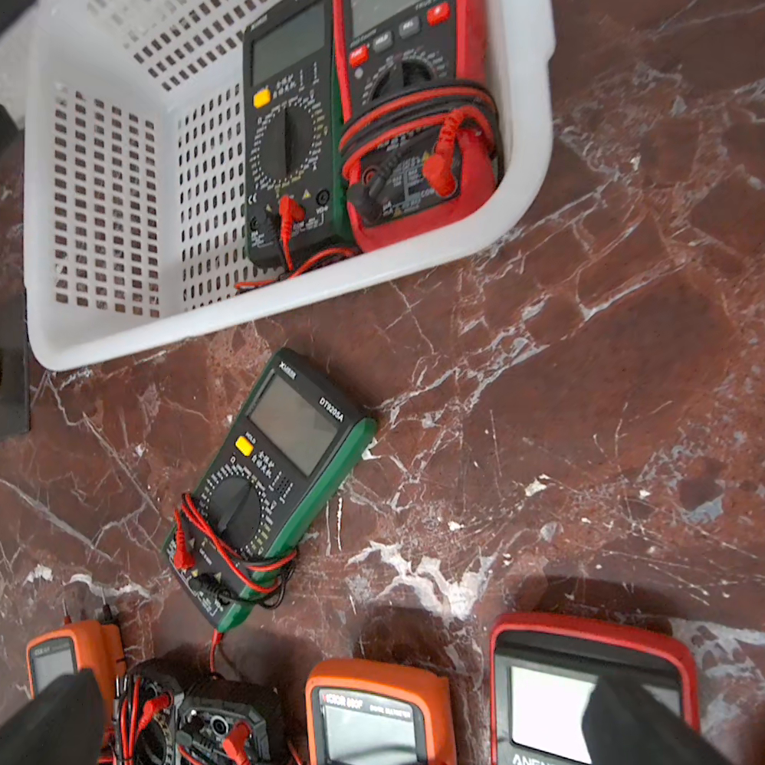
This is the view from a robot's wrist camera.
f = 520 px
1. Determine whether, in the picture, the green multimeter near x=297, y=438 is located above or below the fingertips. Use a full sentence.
In the picture, the green multimeter near x=297, y=438 is above the fingertips.
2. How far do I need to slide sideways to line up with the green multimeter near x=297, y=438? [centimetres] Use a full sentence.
Measured sideways from the fingers, the position of the green multimeter near x=297, y=438 is 2.9 centimeters left.
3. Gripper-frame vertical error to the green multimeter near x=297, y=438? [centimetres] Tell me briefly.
You'd move 8.1 centimeters down.
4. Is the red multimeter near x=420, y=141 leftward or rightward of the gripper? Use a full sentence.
Relative to my fingers, the red multimeter near x=420, y=141 is on my right.
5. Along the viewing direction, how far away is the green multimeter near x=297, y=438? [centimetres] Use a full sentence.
The distance from the camera to the green multimeter near x=297, y=438 is 33.4 centimeters.
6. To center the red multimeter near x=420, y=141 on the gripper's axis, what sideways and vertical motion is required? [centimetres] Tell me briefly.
Go 3.8 centimeters right and 8.1 centimeters up.
